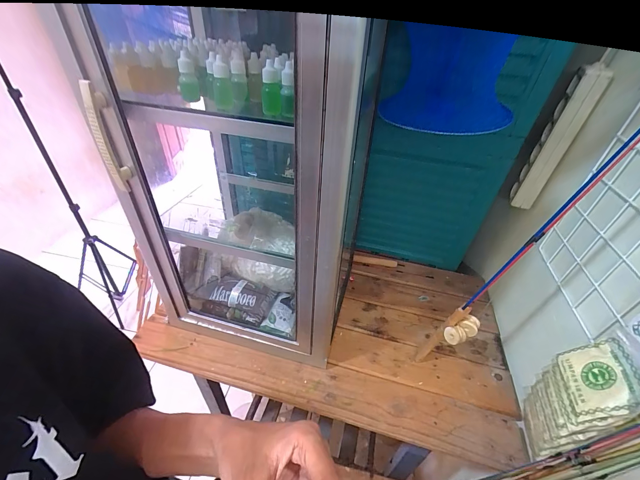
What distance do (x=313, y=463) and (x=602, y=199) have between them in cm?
57.9

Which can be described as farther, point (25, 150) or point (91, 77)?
point (25, 150)

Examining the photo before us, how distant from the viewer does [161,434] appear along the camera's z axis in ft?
0.934

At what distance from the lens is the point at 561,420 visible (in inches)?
15.64

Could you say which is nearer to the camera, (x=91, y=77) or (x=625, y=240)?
(x=91, y=77)

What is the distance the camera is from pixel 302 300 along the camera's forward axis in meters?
0.489

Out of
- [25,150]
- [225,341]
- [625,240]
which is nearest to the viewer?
[625,240]

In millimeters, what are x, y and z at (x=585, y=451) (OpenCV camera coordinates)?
(351, 279, 382)

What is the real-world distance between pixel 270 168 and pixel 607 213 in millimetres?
699

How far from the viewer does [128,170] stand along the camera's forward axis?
41.8 centimetres

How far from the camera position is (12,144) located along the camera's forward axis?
5.197ft

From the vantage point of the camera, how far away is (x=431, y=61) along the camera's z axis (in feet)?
1.582

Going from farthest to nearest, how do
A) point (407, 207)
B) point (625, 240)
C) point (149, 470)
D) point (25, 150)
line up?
point (25, 150) > point (407, 207) > point (625, 240) > point (149, 470)

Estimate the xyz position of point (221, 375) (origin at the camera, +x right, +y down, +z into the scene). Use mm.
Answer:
(-194, 266, 568)

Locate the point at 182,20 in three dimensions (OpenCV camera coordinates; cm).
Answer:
(-25.3, -40.5, 53.3)

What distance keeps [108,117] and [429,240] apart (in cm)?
73.1

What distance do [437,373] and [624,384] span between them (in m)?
0.289

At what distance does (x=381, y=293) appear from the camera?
759 mm

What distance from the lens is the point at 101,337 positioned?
0.940 ft

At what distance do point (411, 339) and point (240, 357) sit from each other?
0.377 m

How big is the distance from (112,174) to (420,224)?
674 millimetres

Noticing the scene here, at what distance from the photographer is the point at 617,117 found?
51.6 centimetres

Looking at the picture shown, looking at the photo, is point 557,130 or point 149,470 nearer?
point 149,470
